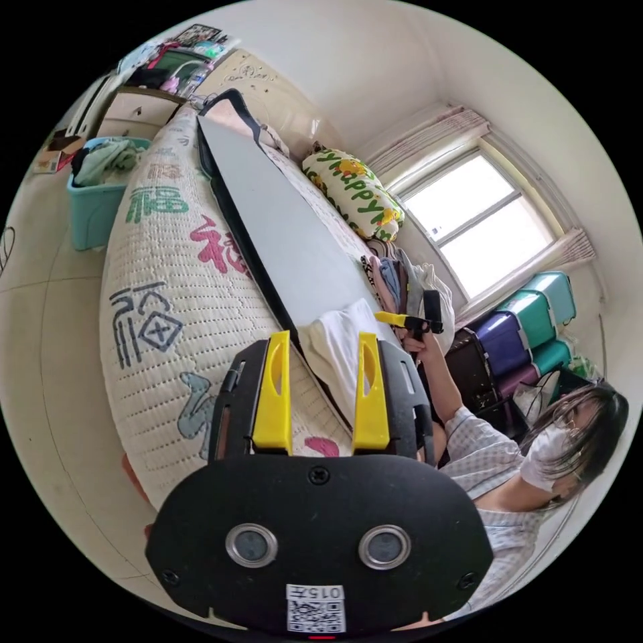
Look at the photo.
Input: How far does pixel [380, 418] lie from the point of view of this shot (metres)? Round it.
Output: The depth is 0.07 metres.
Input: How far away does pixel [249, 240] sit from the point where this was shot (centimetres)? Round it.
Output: Depth: 26 centimetres.
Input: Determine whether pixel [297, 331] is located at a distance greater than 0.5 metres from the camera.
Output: no
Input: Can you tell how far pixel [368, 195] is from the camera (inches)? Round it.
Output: About 53 inches.
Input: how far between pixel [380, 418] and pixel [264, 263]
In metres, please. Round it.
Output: Close to 0.25 metres.
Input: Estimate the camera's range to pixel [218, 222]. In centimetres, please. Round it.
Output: Roughly 23 centimetres from the viewpoint.
